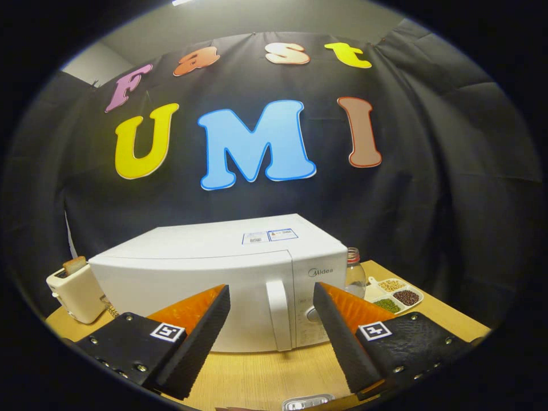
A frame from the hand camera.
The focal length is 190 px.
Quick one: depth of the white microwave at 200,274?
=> 19.0 centimetres.
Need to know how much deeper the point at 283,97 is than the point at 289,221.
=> 12.6 centimetres.
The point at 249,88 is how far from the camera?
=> 51.7 centimetres.
